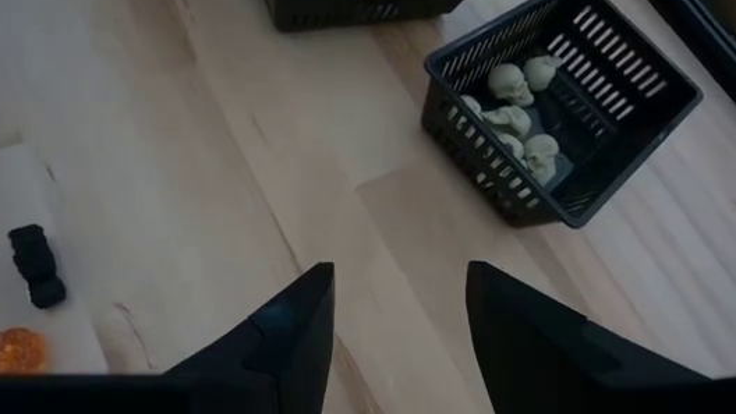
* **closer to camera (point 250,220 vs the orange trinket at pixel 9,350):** orange trinket at pixel 9,350
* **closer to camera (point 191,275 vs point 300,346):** point 300,346
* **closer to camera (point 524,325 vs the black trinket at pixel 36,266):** point 524,325
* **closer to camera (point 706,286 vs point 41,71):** point 41,71
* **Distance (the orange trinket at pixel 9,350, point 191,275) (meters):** 0.073
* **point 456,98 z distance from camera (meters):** 0.226
